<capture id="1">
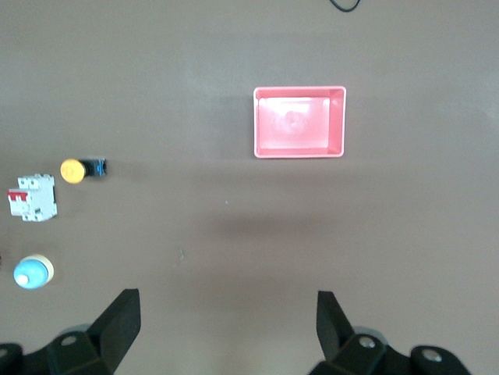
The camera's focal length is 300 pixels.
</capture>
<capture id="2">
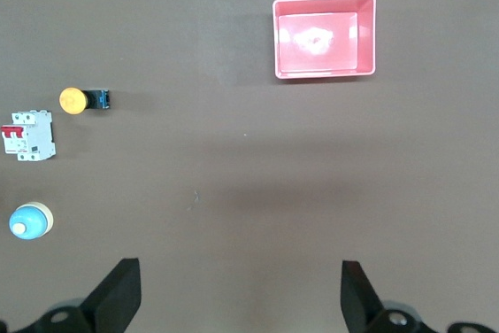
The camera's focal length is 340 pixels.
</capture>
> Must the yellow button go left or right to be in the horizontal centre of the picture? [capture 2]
Right.
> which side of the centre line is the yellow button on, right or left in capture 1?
Left.
